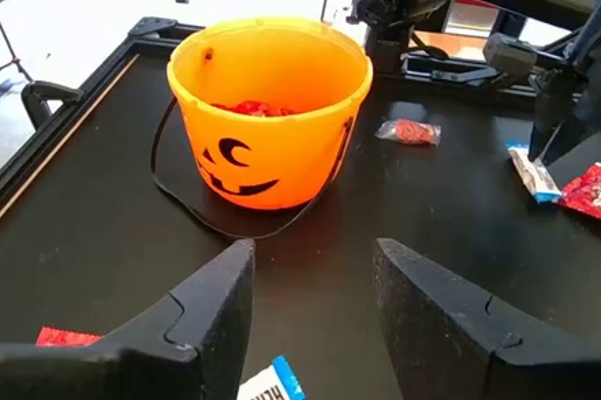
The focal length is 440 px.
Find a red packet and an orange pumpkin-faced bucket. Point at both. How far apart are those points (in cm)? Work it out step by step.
Red packet: pixel (600, 194), depth ~ 43.6 cm
Orange pumpkin-faced bucket: pixel (284, 63), depth ~ 46.5 cm
Offset across the image ~ 34.2 cm
Depth offset = 46.5 - 43.6 = 2.9 cm
Total distance = sqrt(offset across the image**2 + depth offset**2) = sqrt(34.2**2 + 2.9**2) = 34.3 cm
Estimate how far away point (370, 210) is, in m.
0.446
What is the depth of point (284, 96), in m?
0.484
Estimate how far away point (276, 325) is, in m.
0.361
